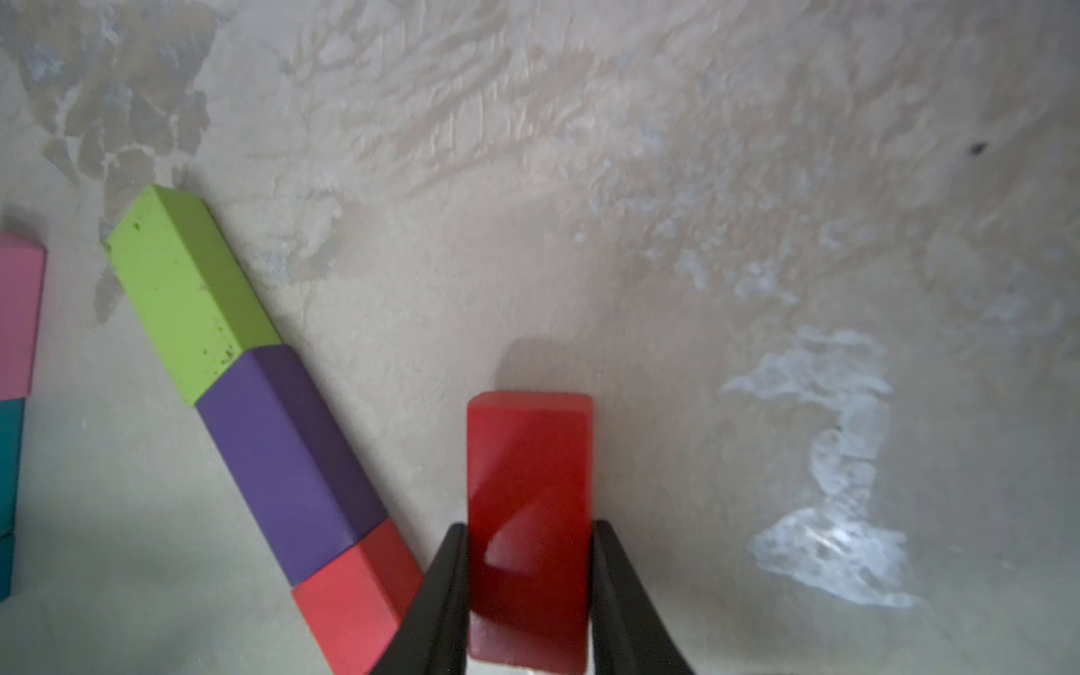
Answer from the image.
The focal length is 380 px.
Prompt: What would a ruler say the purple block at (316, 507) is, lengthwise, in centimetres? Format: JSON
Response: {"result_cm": 6.0}

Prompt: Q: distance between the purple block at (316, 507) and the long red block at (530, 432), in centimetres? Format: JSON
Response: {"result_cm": 6.8}

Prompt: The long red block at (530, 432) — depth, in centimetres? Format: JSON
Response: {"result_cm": 8.7}

